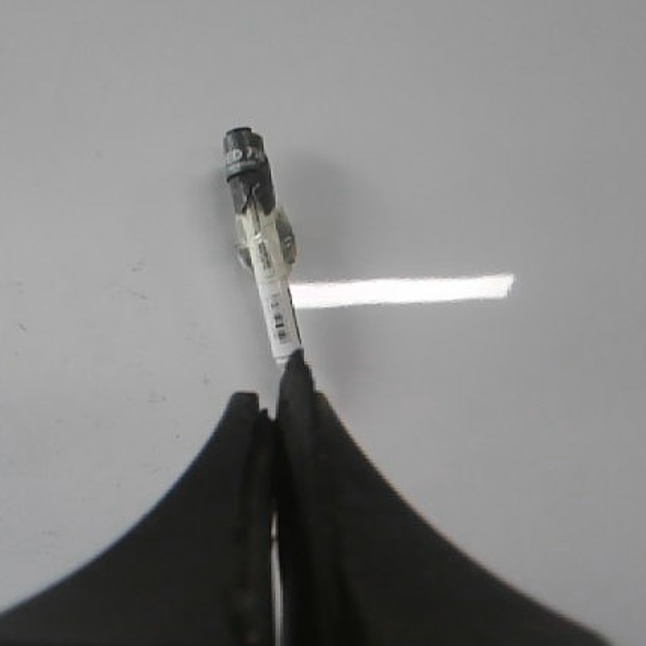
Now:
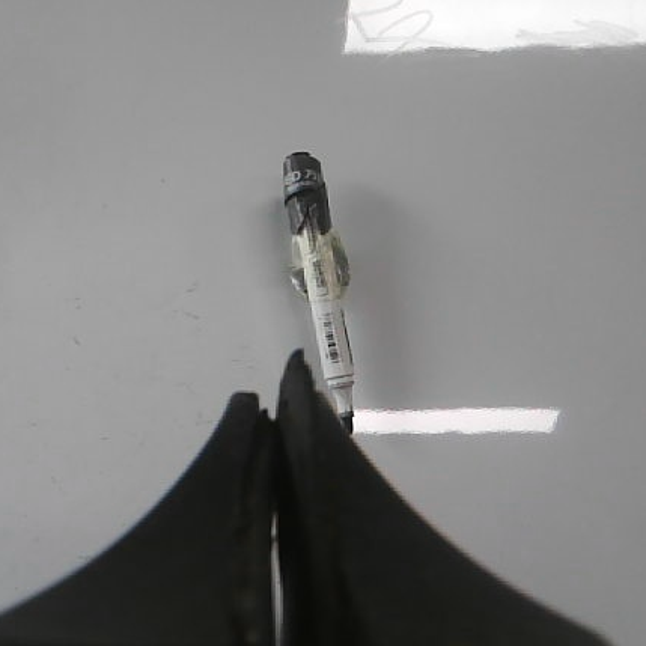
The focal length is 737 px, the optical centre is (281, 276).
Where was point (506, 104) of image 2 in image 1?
[450, 59]
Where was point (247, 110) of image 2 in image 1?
[183, 74]
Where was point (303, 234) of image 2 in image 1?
[247, 214]
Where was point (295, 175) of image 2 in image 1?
[237, 154]
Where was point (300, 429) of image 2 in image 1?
on the gripper
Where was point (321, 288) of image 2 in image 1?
[267, 269]
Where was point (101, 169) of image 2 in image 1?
[32, 145]
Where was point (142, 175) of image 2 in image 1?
[76, 150]
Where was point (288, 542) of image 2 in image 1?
on the gripper
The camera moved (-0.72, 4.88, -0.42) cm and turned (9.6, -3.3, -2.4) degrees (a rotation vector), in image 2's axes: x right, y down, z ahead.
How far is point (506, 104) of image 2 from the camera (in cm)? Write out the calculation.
Match in image 1: (450, 59)
Lens distortion: small
With the camera's turn undone = (450, 59) rotated by (-9.6, 3.3, 2.4) degrees = (495, 194)
Shift in y = 194 - 104 = 90 px
Pixels from centre = 194 - 276 = -82 px
Depth = (focal length · move down - pixels from centre · move ahead) / shift = (737 · 4.88 - (-82) · (-0.42)) / 90 = (3596.56 - 34.44) / 90 = 3562.12 / 90 = 39.6 cm
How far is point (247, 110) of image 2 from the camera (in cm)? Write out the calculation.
Match in image 1: (183, 74)
Lens distortion: small
With the camera's turn undone = (183, 74) rotated by (-9.6, 3.3, 2.4) degrees = (234, 200)
Shift in y = 200 - 110 = 90 px
Pixels from centre = 200 - 276 = -76 px
Depth = (focal length · move down - pixels from centre · move ahead) / shift = (737 · 4.88 - (-76) · (-0.42)) / 90 = (3596.56 - 31.92) / 90 = 3564.64 / 90 = 39.6 cm
